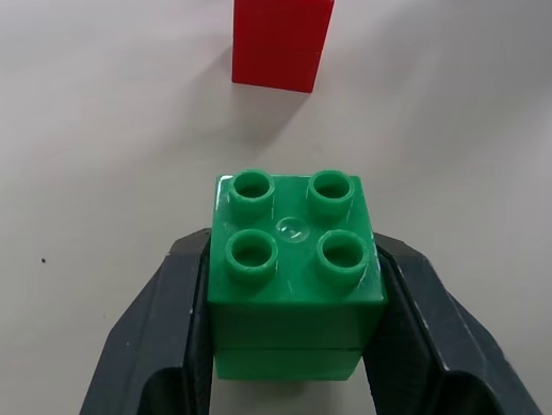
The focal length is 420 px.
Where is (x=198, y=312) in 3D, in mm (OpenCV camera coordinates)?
(-12, 16, 63)

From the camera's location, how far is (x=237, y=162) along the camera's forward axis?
0.474ft

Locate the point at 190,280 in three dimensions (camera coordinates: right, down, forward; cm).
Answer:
(-1.4, 1.2, 6.8)

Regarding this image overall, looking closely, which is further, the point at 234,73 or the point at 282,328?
the point at 234,73

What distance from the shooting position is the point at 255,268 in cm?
6.7

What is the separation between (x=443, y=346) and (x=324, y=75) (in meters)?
0.135

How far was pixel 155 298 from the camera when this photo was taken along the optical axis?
0.212ft

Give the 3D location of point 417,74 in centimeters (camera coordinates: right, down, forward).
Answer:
(5.7, -5.4, 17.5)

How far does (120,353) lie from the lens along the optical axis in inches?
2.28

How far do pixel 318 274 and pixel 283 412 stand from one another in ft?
0.124

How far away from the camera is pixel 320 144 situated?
152 mm

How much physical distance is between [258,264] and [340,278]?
15 mm

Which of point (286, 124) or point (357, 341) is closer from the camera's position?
point (357, 341)

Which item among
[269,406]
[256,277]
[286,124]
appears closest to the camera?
[256,277]

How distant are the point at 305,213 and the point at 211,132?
0.082 metres

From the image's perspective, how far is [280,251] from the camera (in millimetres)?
74

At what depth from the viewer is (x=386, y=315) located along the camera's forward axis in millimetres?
73

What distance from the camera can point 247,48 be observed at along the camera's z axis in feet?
0.511

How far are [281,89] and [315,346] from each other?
11.3cm

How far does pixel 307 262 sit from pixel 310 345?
0.061 feet

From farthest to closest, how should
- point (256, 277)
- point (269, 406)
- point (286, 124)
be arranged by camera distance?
point (286, 124), point (269, 406), point (256, 277)

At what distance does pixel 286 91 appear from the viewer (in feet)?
0.546

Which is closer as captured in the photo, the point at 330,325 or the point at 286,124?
the point at 330,325
